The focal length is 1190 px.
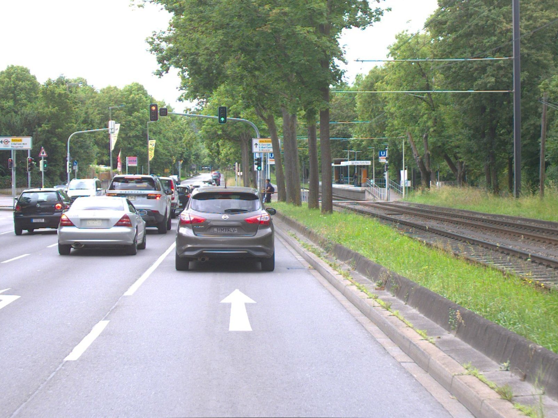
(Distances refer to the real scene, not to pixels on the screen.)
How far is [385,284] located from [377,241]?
21.6 feet

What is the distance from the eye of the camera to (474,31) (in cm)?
6384

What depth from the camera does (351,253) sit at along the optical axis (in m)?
22.0

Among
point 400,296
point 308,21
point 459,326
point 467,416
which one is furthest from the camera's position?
point 308,21

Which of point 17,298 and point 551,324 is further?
point 17,298

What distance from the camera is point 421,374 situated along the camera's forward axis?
10.0 meters

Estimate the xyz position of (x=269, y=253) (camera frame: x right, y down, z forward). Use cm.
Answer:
(-16, 75, 2025)

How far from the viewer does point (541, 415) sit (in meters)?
7.24

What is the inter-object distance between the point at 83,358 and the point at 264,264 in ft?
33.6

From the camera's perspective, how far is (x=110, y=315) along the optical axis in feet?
47.0

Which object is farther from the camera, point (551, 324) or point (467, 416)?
point (551, 324)

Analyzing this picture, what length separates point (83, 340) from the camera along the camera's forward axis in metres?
12.2

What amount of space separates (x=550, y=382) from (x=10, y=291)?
35.3 feet

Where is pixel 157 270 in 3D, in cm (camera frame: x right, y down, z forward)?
(-220, 111, 2170)

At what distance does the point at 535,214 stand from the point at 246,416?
4093 centimetres

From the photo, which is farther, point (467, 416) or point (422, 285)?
point (422, 285)

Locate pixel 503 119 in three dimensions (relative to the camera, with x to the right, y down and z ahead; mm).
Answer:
(12358, -4913, 65957)

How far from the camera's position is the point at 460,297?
1308 centimetres

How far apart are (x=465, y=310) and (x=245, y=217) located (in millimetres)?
9011

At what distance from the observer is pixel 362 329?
12.9 metres

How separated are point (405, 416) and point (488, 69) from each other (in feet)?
185

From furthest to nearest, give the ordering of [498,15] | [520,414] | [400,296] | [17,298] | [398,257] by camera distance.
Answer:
[498,15], [398,257], [17,298], [400,296], [520,414]

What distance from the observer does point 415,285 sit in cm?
1460
